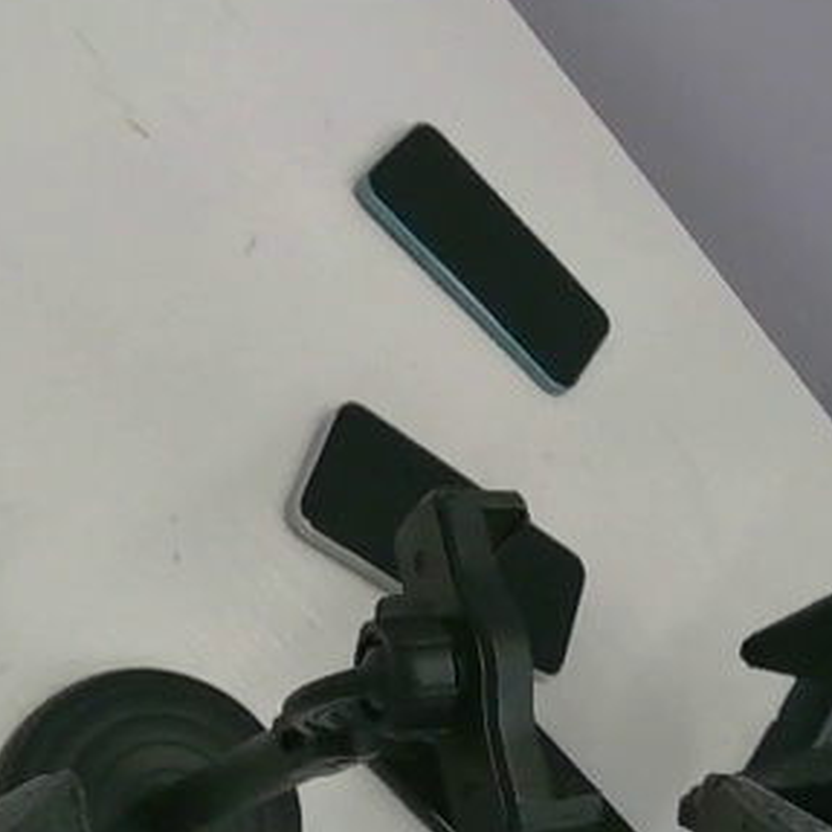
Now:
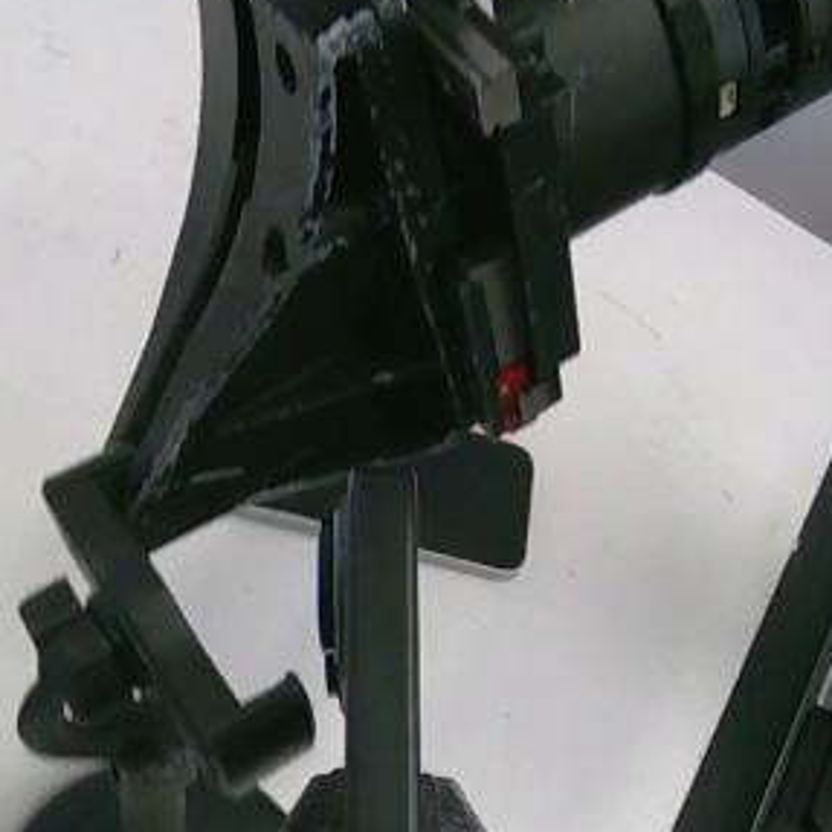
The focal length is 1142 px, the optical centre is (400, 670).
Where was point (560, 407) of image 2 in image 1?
[611, 525]
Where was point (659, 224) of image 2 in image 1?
[722, 377]
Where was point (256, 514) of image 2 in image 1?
[333, 550]
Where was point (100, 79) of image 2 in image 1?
[269, 55]
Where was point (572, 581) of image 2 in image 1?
[591, 696]
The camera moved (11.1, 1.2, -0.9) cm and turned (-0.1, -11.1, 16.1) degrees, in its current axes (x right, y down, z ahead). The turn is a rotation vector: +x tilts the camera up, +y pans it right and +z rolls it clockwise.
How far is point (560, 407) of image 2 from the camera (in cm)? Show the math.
Same point in image 1: (611, 525)
Lens distortion: small
Without the rotation = (611, 525) rotated by (0.1, 11.1, -16.1) degrees = (796, 428)
Disparity in x = 796 - 560 = 236 px
Pixels from centre = 796 - 400 = 396 px
Depth = (focal length * move right - pixels from centre * move ahead) / disparity = (1142 * 11.1 - 396 * (-0.9)) / 236 = (12676.2 - (-356.4)) / 236 = 13032.6 / 236 = 55.2 cm
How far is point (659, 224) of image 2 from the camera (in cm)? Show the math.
Same point in image 1: (722, 377)
Lens distortion: small
Without the rotation = (722, 377) rotated by (0.1, 11.1, -16.1) degrees = (870, 239)
Disparity in x = 870 - 659 = 211 px
Pixels from centre = 870 - 400 = 470 px
Depth = (focal length * move right - pixels from centre * move ahead) / disparity = (1142 * 11.1 - 470 * (-0.9)) / 211 = (12676.2 - (-423)) / 211 = 13099.2 / 211 = 62.1 cm
